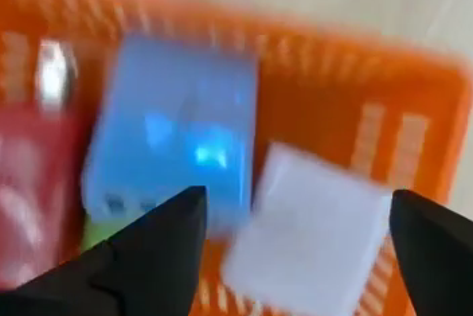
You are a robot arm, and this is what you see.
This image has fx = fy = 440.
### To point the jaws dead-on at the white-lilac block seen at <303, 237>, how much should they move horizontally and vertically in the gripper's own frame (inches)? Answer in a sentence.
Adjust 0.1 in to the right and 0.5 in down.

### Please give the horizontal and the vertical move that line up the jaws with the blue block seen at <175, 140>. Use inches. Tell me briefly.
Just 1.3 in to the left and 0.5 in up.

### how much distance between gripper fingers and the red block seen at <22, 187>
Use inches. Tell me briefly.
roughly 3.0 in

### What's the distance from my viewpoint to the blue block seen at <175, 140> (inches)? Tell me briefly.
Depth: 4.7 in.

